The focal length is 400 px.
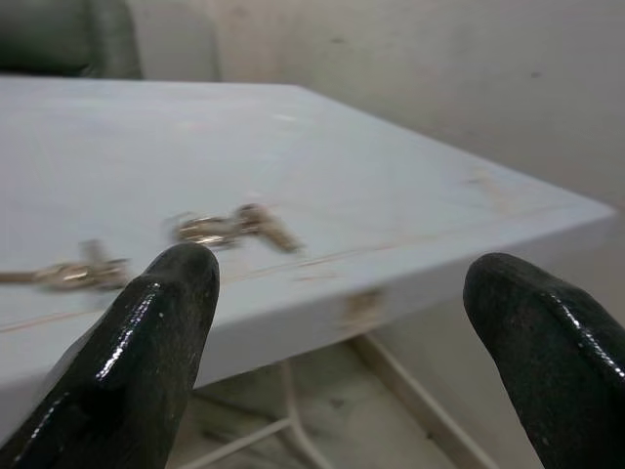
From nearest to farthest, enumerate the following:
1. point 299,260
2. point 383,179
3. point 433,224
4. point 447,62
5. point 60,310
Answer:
point 60,310 → point 299,260 → point 433,224 → point 383,179 → point 447,62

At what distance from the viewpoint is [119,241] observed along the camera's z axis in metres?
0.26

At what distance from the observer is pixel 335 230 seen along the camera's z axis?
31.3cm

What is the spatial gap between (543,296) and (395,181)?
0.37 m

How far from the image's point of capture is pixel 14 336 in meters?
0.18

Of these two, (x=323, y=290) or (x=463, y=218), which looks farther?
(x=463, y=218)

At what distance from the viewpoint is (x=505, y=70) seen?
0.78 metres

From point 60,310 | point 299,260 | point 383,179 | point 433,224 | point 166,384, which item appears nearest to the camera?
point 166,384

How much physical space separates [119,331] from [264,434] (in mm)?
847

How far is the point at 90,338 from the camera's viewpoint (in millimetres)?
62

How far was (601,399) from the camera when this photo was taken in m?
0.06

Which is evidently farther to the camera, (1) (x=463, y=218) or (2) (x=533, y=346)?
(1) (x=463, y=218)

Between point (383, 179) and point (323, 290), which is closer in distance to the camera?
point (323, 290)

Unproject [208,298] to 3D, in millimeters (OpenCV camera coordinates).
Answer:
(-26, 16, 96)

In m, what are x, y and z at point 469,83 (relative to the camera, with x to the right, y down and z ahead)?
(0.303, -0.302, 0.809)

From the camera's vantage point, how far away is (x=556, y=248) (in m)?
0.38

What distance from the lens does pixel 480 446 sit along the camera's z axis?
0.86 m

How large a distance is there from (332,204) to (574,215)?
0.832ft

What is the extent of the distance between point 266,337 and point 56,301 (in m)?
0.11

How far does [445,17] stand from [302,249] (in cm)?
74.9

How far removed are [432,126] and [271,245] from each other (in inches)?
27.04

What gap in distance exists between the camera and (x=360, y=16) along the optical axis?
3.179ft

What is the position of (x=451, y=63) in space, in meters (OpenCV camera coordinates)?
(0.272, -0.348, 0.821)
